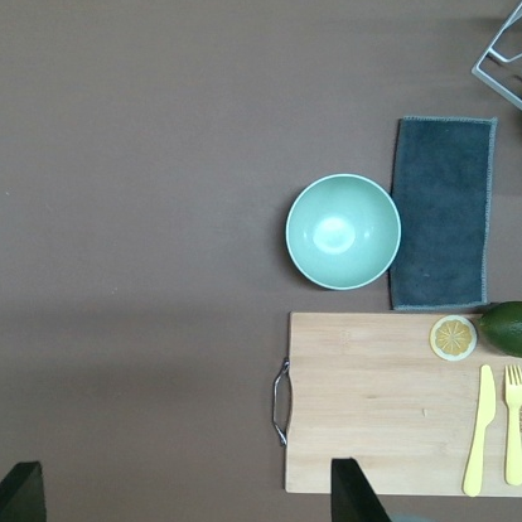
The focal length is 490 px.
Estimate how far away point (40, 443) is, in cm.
64.1
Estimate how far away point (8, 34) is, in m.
0.598
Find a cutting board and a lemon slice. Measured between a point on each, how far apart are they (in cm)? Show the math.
Cutting board: pixel (376, 400), depth ≈ 62.0 cm
Lemon slice: pixel (452, 332), depth ≈ 61.1 cm
Difference in the image plane ≈ 12.7 cm
Depth difference = 62.0 − 61.1 = 0.9 cm
Distance = √(difference in the image plane² + depth difference²) = √(12.7² + 0.9²) = 12.7 cm
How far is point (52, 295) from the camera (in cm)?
62.4
